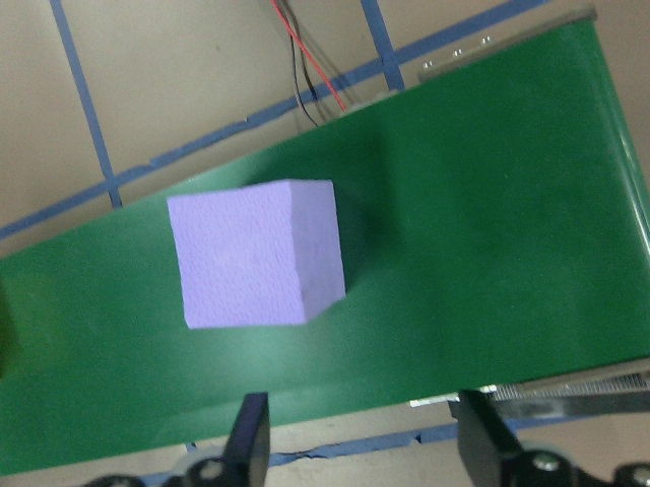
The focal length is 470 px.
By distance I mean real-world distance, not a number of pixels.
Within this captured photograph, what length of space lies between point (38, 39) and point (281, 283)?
351 millimetres

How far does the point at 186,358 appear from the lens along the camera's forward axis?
0.284 metres

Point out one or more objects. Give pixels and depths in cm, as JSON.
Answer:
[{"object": "purple block", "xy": [255, 266], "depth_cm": 21.2}]

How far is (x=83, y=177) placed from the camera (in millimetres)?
390

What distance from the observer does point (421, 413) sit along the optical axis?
1.022ft

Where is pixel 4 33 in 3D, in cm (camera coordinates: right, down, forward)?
(-28.5, -18.4, 40.9)

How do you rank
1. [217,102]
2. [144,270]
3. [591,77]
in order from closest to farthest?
[591,77], [144,270], [217,102]

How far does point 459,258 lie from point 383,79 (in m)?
0.137

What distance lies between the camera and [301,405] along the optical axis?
262 mm

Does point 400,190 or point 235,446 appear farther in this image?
point 400,190

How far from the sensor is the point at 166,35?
1.159ft

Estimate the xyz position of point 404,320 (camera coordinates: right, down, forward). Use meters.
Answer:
(0.039, 0.040, 0.241)

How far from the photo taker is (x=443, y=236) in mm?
232

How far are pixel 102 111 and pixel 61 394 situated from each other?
0.717ft

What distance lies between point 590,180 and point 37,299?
34.3cm

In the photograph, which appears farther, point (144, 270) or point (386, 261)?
point (144, 270)

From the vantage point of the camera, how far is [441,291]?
0.234 meters

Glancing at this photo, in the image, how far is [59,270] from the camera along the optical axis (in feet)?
1.023
